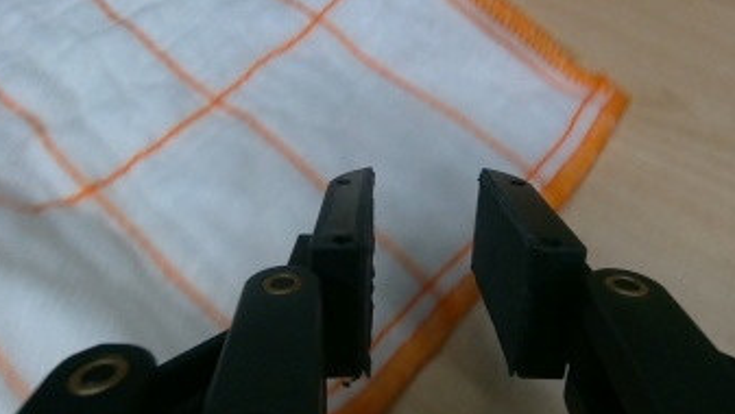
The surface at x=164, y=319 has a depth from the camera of thirteen centimetres.
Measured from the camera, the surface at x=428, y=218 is fourteen centimetres away.
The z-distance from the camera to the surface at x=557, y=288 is seven centimetres.
